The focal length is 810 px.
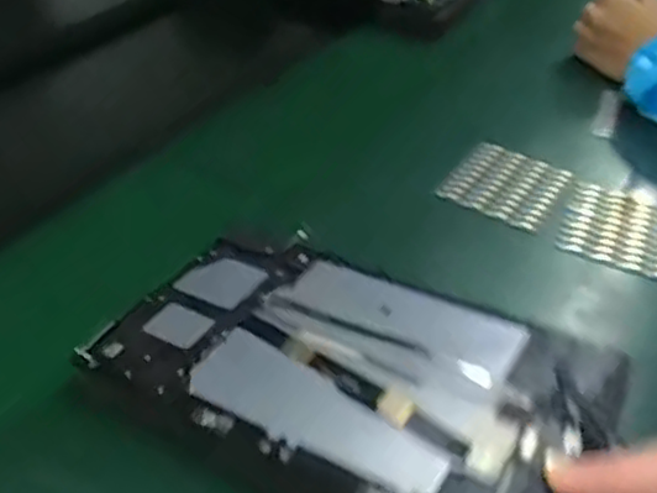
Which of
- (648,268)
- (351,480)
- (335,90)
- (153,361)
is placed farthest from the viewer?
(335,90)

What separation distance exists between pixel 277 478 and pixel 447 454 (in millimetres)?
76

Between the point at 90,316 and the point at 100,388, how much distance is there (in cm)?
24.7

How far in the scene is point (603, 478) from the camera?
0.334 metres

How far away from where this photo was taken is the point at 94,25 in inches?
59.06

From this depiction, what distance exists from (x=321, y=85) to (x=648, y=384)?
61.5cm

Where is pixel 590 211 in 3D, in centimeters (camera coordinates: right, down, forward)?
(19.7, -2.6, 61.2)

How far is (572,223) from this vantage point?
0.606 m

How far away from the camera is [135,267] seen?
650 mm

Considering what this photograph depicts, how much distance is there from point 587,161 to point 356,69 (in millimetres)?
326

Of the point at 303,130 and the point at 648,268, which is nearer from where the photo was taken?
the point at 648,268

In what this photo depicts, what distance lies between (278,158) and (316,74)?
13.1 centimetres

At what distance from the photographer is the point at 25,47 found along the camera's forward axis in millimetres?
1518

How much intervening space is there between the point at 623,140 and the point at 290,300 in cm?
41.4

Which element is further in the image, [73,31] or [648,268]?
[73,31]

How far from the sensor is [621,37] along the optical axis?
2.579ft

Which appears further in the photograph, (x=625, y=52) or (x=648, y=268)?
(x=625, y=52)

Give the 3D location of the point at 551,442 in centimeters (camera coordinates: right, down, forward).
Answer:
(9.9, 8.7, 36.4)

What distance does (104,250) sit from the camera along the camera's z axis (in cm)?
66.3

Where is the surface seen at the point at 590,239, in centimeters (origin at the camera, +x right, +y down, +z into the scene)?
(19.0, -0.5, 59.1)

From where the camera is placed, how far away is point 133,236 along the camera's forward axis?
659 millimetres

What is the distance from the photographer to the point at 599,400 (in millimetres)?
386

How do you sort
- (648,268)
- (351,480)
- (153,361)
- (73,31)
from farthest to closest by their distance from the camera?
(73,31) > (648,268) > (153,361) > (351,480)
